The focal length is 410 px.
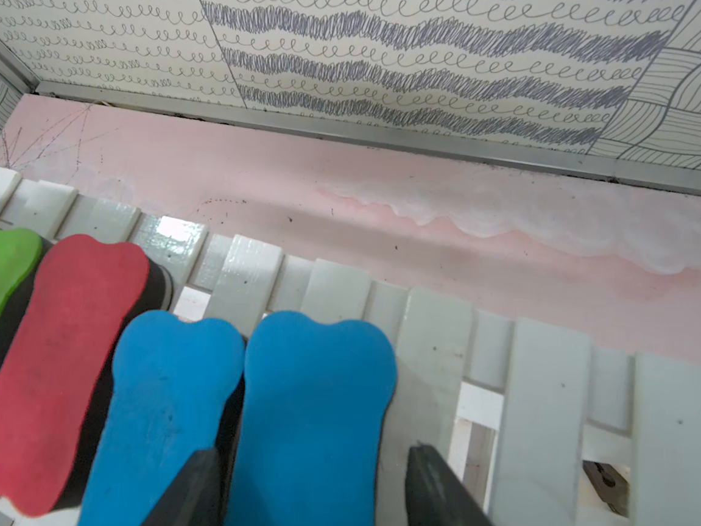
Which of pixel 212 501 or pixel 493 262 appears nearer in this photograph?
pixel 212 501

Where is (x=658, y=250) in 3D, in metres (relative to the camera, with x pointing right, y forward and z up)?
(0.285, 0.416, 0.013)

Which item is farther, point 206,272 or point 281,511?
point 206,272

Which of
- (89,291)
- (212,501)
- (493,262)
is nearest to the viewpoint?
(212,501)

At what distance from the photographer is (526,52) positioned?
0.371m

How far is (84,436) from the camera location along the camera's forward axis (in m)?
0.105

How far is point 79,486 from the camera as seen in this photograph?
10.4 cm

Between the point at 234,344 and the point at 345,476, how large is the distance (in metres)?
0.041

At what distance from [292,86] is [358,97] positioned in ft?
0.266

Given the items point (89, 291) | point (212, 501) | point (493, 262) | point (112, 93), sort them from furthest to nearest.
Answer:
point (112, 93) > point (493, 262) > point (89, 291) > point (212, 501)

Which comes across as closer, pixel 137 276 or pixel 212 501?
pixel 212 501

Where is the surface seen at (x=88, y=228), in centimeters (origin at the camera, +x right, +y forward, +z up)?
(-10.2, 14.7, 1.3)

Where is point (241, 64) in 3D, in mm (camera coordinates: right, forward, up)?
(-130, 461, 220)

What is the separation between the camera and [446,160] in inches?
18.34

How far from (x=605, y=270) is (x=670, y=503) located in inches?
13.71

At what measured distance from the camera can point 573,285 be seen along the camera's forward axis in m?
0.411

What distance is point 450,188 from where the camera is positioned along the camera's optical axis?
0.454 m

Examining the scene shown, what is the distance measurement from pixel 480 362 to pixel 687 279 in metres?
0.385

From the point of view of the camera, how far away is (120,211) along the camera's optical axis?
0.148 meters

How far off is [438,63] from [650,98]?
18.7 centimetres

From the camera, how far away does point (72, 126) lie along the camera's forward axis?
53.0 centimetres

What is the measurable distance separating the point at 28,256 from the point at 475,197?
0.407 metres

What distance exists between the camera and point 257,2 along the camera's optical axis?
380 millimetres
